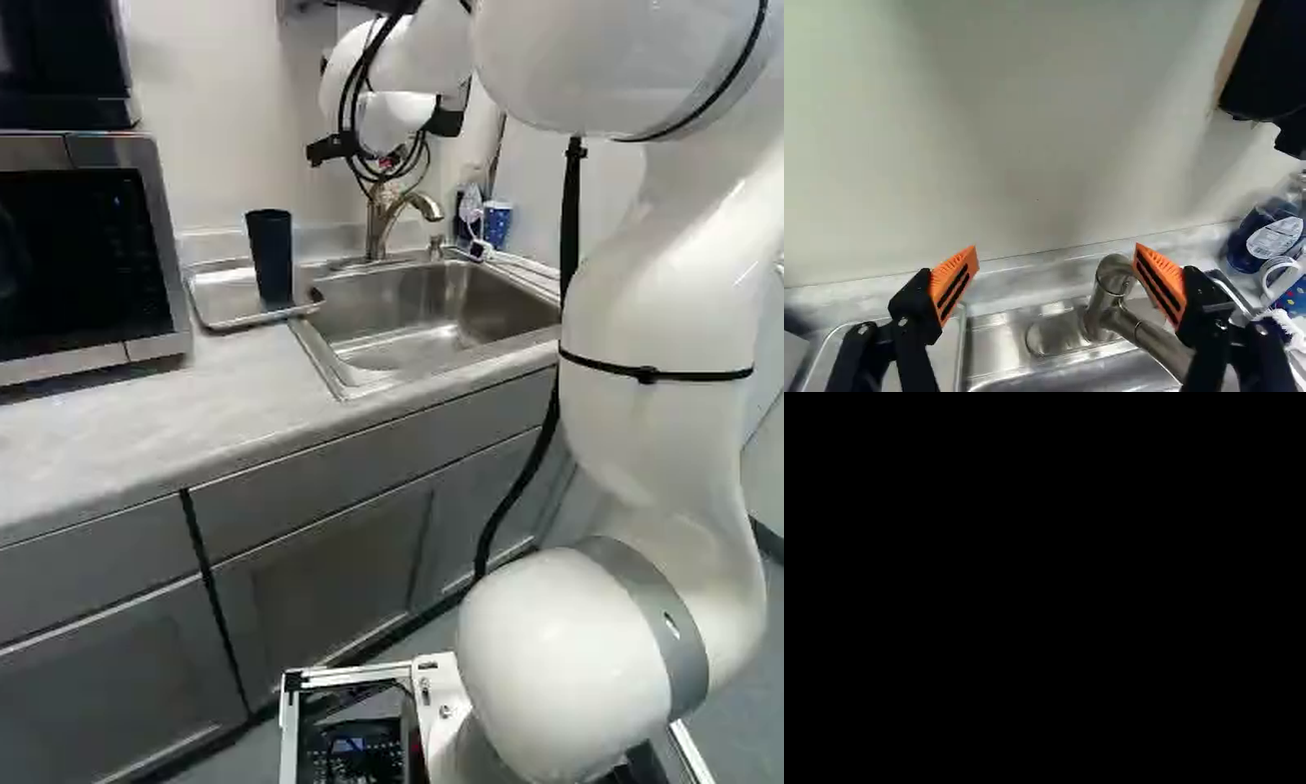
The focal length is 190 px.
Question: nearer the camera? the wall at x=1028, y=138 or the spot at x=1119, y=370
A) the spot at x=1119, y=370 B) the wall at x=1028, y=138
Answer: B) the wall at x=1028, y=138

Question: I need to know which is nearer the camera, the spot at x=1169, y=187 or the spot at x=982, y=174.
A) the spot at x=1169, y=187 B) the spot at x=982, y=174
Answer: B) the spot at x=982, y=174

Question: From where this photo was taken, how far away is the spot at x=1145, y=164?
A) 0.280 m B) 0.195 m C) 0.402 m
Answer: A) 0.280 m

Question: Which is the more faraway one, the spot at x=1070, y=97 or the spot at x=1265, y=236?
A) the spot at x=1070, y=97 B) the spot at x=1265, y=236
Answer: B) the spot at x=1265, y=236

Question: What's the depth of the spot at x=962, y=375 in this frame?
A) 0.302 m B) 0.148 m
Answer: A) 0.302 m

